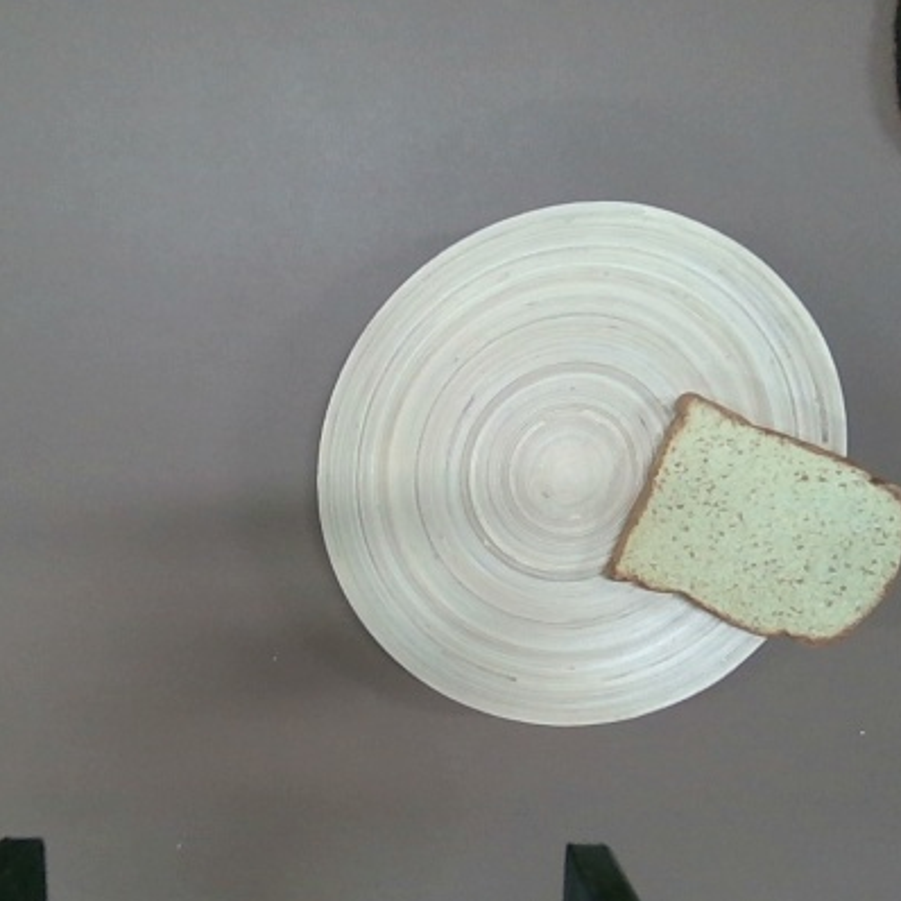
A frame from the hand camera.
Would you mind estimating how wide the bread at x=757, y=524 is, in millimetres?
139mm.

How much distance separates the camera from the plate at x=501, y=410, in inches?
20.2in.

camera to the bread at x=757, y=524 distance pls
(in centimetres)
48.8cm.

